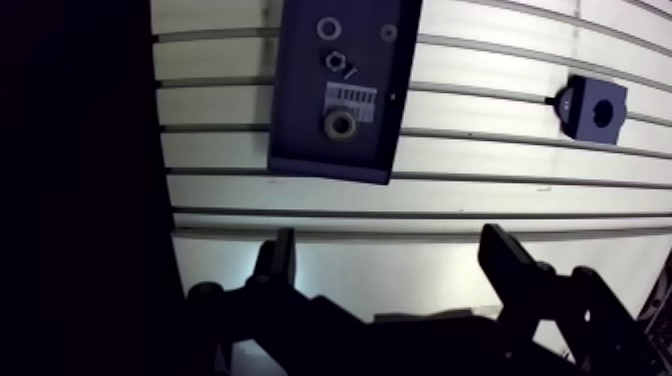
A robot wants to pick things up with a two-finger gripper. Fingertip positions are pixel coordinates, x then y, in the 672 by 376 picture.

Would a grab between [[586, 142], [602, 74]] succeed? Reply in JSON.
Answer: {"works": true}

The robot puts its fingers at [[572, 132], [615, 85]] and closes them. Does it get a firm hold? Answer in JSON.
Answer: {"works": false, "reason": "too_narrow"}

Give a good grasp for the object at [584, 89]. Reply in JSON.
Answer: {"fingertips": [[587, 143], [600, 73]]}

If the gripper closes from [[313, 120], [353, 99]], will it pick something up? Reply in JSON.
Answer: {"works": false, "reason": "slips"}

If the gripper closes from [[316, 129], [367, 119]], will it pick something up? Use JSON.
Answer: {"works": true}

